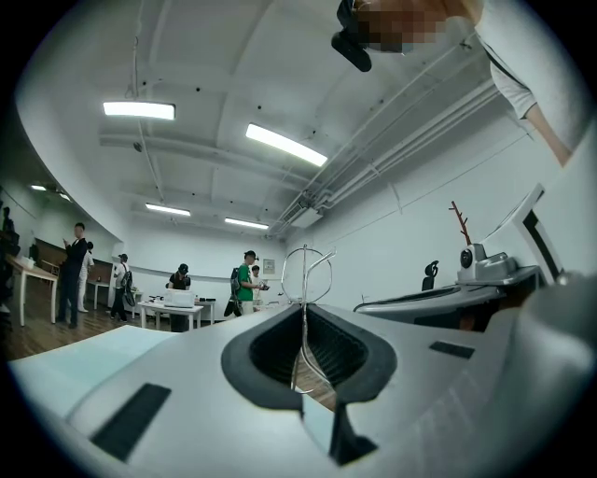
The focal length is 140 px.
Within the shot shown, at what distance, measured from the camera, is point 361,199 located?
2.821 m

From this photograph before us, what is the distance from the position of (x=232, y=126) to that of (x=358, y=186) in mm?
2488

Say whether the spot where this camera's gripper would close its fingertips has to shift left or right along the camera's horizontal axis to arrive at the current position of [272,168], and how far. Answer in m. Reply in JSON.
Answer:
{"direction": "left", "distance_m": 0.583}

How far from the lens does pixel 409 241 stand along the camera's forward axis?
6.202 ft

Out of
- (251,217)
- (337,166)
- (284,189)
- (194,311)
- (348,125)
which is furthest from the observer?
(251,217)

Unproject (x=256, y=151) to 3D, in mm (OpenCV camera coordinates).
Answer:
(-894, -1686, 2464)

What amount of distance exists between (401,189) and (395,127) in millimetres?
1284

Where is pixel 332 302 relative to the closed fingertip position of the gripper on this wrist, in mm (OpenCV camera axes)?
(704, 1455, 2895)

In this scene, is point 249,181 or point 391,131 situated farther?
point 249,181

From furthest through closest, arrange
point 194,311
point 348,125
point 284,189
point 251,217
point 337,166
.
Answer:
1. point 251,217
2. point 284,189
3. point 337,166
4. point 348,125
5. point 194,311

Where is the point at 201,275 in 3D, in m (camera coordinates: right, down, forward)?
(-2.988, 1.171, 3.648)

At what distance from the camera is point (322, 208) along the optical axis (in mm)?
3550

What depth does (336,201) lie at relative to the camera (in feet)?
9.349

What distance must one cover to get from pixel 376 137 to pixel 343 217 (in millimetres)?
1800

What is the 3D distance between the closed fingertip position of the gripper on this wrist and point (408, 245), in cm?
243.7

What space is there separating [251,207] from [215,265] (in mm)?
2147

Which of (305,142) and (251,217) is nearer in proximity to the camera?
(305,142)

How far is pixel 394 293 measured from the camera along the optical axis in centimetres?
194.4

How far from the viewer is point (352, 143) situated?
7.633ft

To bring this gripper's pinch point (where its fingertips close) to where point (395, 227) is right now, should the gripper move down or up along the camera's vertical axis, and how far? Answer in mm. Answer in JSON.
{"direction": "up", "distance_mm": 216}

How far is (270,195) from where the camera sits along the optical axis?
357.9 cm

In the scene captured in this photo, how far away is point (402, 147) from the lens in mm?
1635

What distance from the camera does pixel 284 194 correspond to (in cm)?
360.7

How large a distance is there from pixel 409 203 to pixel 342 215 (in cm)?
151.3

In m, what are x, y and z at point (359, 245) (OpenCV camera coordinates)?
(1.169, 0.162, 2.706)

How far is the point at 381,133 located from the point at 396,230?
5.791ft
